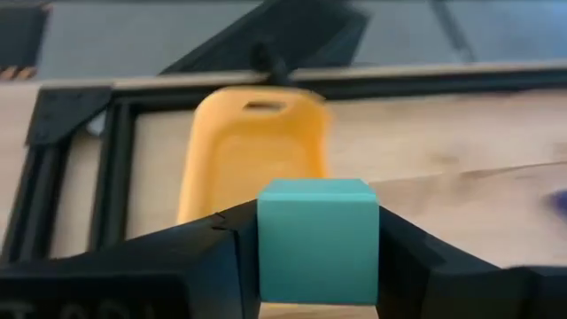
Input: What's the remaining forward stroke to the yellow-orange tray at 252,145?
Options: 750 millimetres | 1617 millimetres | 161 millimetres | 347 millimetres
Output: 161 millimetres
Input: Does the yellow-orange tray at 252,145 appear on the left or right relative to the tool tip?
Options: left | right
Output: left
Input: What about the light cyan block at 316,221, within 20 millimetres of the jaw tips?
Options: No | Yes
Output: No
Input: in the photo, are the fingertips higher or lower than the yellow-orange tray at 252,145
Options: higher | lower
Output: lower
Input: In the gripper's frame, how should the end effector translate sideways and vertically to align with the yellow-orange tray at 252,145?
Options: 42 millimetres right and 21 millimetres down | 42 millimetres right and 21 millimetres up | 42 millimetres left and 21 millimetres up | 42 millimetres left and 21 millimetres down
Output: 42 millimetres left and 21 millimetres down
